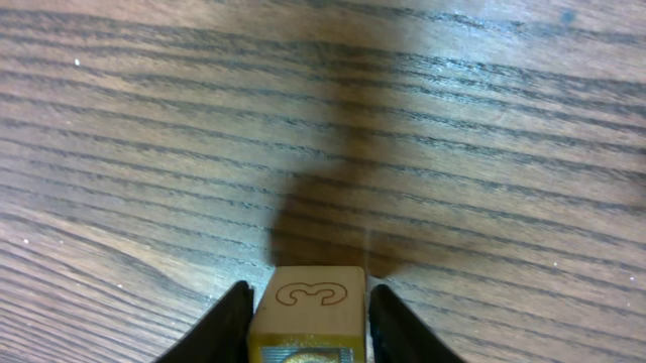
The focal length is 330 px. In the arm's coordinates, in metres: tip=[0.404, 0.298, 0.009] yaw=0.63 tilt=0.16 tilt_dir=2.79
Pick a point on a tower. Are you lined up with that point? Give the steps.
Tower: at (308, 304)
Going straight down, the gripper lands at: (319, 300)
Gap right in the picture ≈ -0.002 m
Gap up in the picture ≈ 0.005 m
Picture right, in the arm's axes = (cos(yaw), sin(yaw)) = (cos(0.63), sin(0.63)) = (0.808, 0.589)
Picture up, in the arm's axes = (-sin(yaw), cos(yaw)) = (-0.589, 0.808)
Move = gap right · picture right + gap up · picture up = -0.002 · (0.808, 0.589) + 0.005 · (-0.589, 0.808) = (-0.005, 0.003) m
Target = tip + move = (0.404, 0.298) + (-0.005, 0.003) = (0.399, 0.301) m
Length of the move = √((-0.005)² + 0.003²) = 0.006 m
Lined up (within 0.02 m)? 0.006 < 0.02, so yes
